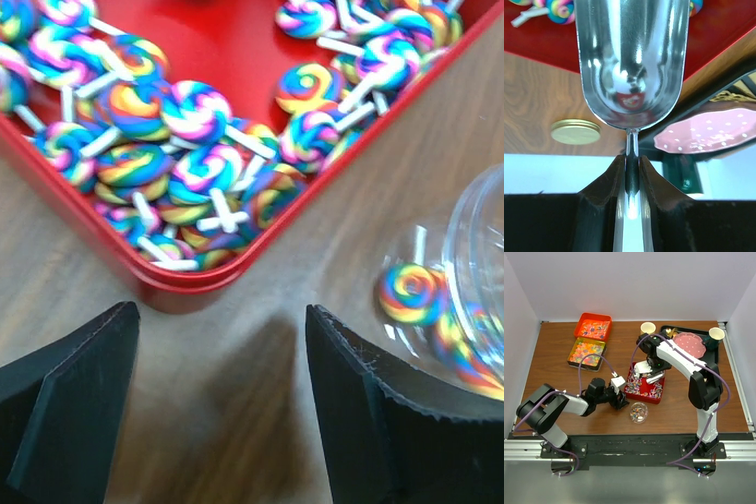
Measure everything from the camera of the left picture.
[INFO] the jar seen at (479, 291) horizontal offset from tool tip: Right: 8 cm.
